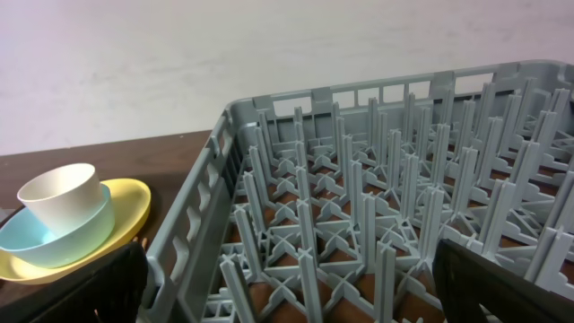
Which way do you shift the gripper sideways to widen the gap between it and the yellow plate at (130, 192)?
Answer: right
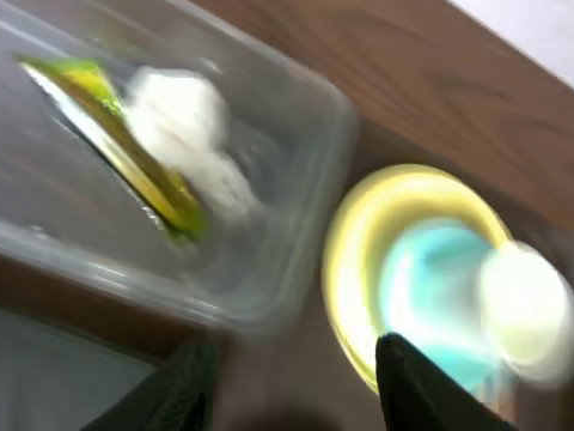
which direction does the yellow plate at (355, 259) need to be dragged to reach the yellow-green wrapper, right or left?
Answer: left
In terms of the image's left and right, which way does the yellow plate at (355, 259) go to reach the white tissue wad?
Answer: left
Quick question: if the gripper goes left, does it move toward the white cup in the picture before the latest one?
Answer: yes
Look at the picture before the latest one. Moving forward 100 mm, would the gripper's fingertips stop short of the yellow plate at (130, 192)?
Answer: yes
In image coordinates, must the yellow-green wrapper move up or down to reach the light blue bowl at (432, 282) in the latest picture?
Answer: down
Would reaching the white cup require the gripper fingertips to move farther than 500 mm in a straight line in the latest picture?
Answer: no
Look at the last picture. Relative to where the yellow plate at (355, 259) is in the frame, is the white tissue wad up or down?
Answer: up
